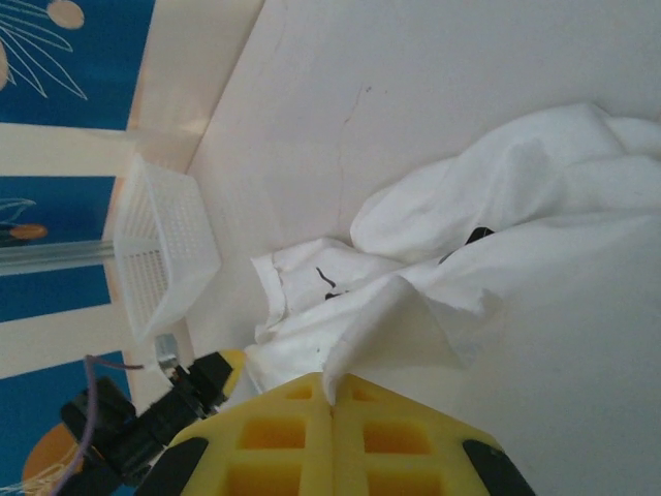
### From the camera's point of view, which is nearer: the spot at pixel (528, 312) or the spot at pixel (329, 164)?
spot at pixel (528, 312)

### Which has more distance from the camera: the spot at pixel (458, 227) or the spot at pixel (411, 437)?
spot at pixel (458, 227)

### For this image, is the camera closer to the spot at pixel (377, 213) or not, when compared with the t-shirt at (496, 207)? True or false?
False

